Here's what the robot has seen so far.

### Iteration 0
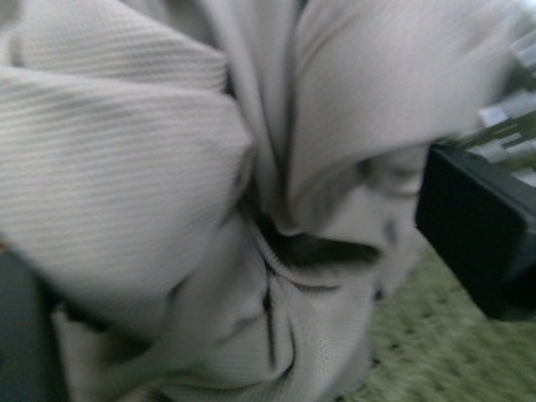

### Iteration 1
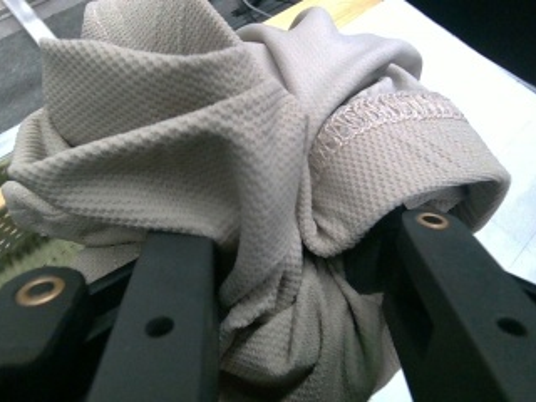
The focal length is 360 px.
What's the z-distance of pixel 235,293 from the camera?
8.3 cm.
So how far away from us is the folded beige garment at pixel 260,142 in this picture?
7.3 cm.
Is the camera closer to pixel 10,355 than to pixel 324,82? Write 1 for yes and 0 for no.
1
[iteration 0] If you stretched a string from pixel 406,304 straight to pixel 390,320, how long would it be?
1.0 cm.
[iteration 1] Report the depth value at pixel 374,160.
8.8 cm.
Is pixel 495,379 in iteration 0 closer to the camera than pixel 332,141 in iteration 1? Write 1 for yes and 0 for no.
0
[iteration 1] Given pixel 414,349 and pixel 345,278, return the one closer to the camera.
Pixel 414,349.
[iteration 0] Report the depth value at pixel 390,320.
15.1 cm.
